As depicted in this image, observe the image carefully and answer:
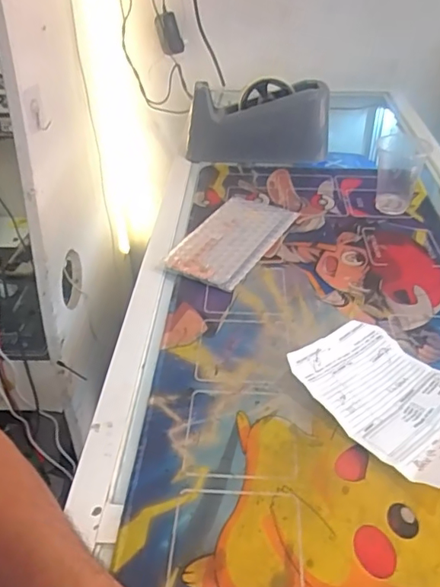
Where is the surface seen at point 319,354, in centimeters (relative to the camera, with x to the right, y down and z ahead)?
(8.0, 4.9, 42.1)

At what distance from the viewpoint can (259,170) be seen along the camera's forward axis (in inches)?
28.28

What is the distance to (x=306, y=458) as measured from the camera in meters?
0.364

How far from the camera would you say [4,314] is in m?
0.907

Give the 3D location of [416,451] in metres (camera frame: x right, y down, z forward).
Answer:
(0.134, 0.107, 0.358)

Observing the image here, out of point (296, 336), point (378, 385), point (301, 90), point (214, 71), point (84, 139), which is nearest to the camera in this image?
point (378, 385)

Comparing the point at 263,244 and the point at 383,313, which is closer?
the point at 383,313

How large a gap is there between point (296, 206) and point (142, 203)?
2.027ft

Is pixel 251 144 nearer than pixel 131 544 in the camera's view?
No

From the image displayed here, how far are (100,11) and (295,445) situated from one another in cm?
91.0

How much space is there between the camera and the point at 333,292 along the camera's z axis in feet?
1.660

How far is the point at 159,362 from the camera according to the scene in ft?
1.427

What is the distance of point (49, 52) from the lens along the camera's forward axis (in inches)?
29.55

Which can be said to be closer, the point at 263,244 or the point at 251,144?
the point at 263,244

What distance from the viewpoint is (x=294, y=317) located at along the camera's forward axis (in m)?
0.477

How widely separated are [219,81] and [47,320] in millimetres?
555

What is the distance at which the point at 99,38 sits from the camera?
0.993 m

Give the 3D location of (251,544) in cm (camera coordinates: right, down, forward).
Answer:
(1.9, 15.1, 31.9)

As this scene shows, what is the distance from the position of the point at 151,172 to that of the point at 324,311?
75.7cm

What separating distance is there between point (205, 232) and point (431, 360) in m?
0.265

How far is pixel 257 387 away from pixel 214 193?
32.7 cm

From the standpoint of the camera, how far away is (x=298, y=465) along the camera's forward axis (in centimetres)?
35.9

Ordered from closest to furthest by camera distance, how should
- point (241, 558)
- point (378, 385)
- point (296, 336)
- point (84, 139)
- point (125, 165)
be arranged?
1. point (241, 558)
2. point (378, 385)
3. point (296, 336)
4. point (84, 139)
5. point (125, 165)
